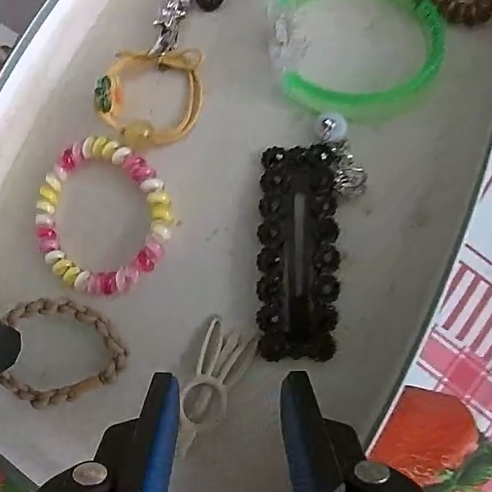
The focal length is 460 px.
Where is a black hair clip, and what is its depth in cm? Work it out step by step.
Position in the image: (298, 260)
Edge pixels: (297, 358), (300, 147)
Span in the image = sqrt((300 - 297)^2 + (358 - 147)^2) = 211 px
Actual span ≈ 7.9 cm
Depth = focal length * actual span / span in the image = 460 * 7.9 / 211 = 17.2 cm
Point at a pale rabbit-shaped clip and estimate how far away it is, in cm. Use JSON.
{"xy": [224, 357], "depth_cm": 16.9}
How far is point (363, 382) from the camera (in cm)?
15.3
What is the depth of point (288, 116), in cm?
17.7
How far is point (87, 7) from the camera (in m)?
0.21
